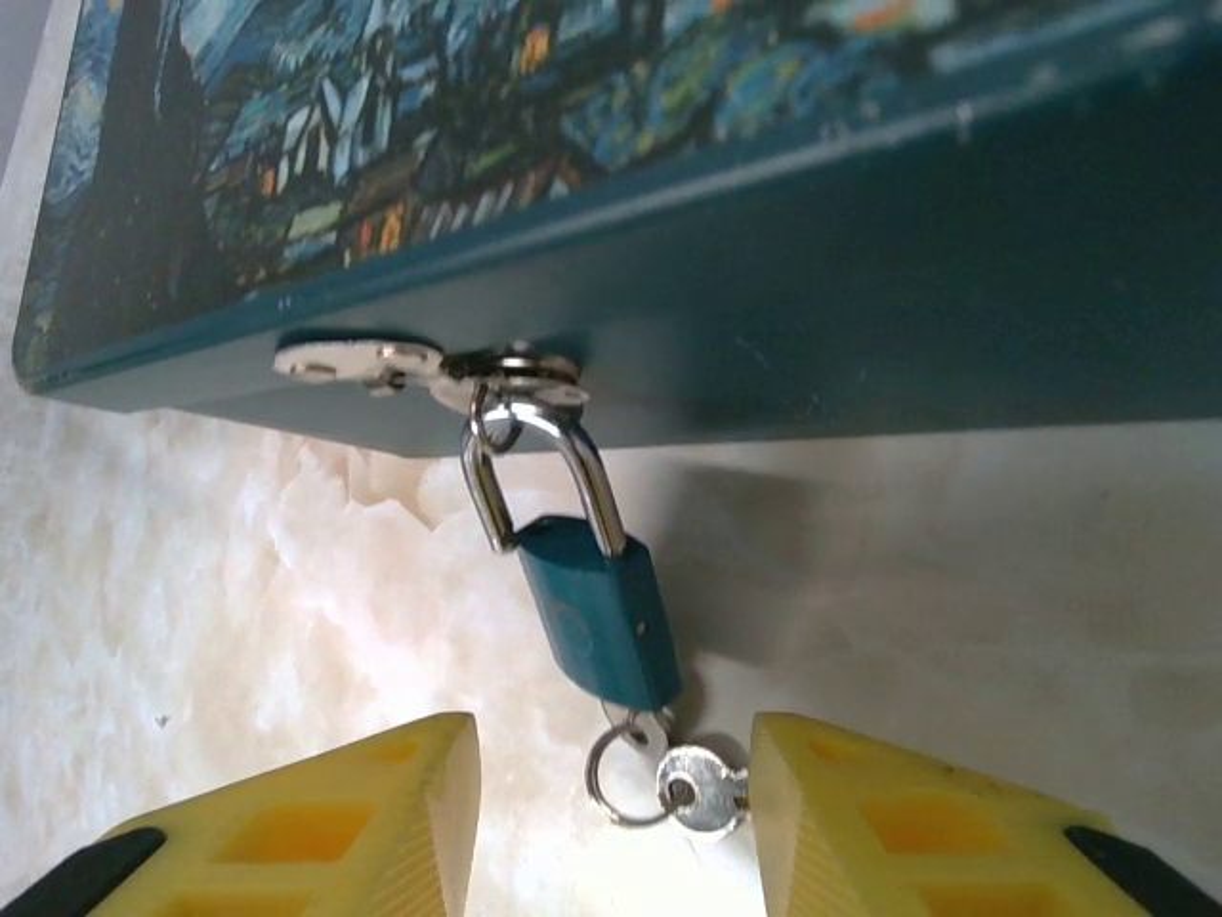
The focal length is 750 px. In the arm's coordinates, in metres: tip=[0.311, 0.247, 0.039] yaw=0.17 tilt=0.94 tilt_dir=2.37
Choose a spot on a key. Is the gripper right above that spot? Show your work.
Key: pixel (705, 788)
Where the gripper would land: (729, 734)
Offset right in the picture ~ -0.005 m
Offset up in the picture ~ -0.008 m
Picture right, in the arm's axes = (cos(yaw), sin(yaw)) = (cos(0.17), sin(0.17)) = (0.986, 0.169)
Picture up, in the arm's axes = (-sin(yaw), cos(yaw)) = (-0.169, 0.986)
Move = offset right * picture right + offset up * picture up = -0.005 * (0.986, 0.169) + (-0.008) * (-0.169, 0.986) = (-0.004, -0.009) m
Goal = tip + move = (0.311, 0.247) + (-0.004, -0.009) = (0.307, 0.238) m
Distance to move = sqrt((-0.004)**2 + (-0.009)**2) = 0.010 m
Lined up (within 0.02 m)? 0.010 < 0.02, so yes
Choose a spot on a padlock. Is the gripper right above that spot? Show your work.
Padlock: pixel (596, 612)
Where the gripper would land: (729, 734)
Offset right in the picture ~ -0.005 m
Offset up in the picture ~ 0.017 m
Picture right, in the arm's axes = (cos(yaw), sin(yaw)) = (cos(0.17), sin(0.17)) = (0.986, 0.169)
Picture up, in the arm's axes = (-sin(yaw), cos(yaw)) = (-0.169, 0.986)
Move = offset right * picture right + offset up * picture up = -0.005 * (0.986, 0.169) + 0.017 * (-0.169, 0.986) = (-0.008, 0.016) m
Goal = tip + move = (0.311, 0.247) + (-0.008, 0.016) = (0.303, 0.263) m
Distance to move = sqrt((-0.008)**2 + 0.016**2) = 0.018 m
Lined up (within 0.02 m)? 0.018 < 0.02, so yes
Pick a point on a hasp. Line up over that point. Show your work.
Hasp: pixel (411, 365)
Where the gripper would land: (729, 734)
Offset right in the picture ~ 0.003 m
Offset up in the picture ~ 0.039 m
Picture right, in the arm's axes = (cos(yaw), sin(yaw)) = (cos(0.17), sin(0.17)) = (0.986, 0.169)
Picture up, in the arm's axes = (-sin(yaw), cos(yaw)) = (-0.169, 0.986)
Move = offset right * picture right + offset up * picture up = 0.003 * (0.986, 0.169) + 0.039 * (-0.169, 0.986) = (-0.004, 0.039) m
Goal = tip + move = (0.311, 0.247) + (-0.004, 0.039) = (0.307, 0.286) m
Distance to move = sqrt((-0.004)**2 + 0.039**2) = 0.039 m
Lined up before moving (within 0.02 m)? 0.039 >= 0.02, so no
